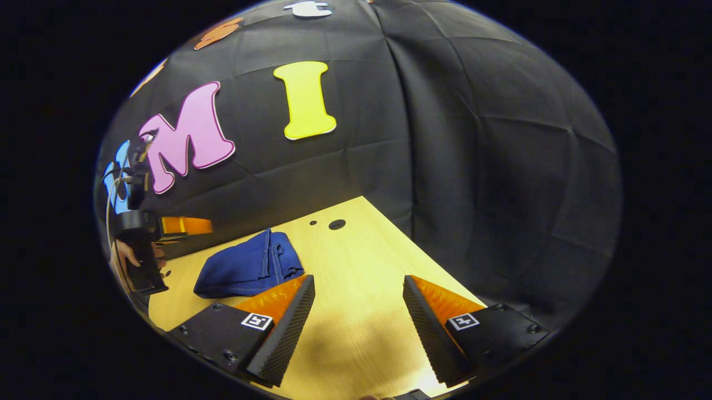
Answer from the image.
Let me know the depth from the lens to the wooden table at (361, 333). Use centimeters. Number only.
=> 21.5
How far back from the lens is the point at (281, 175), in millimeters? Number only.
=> 522
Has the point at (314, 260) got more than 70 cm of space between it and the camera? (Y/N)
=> N
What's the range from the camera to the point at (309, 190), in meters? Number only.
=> 0.596
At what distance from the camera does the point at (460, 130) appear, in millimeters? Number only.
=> 459
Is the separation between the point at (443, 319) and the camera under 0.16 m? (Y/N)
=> Y
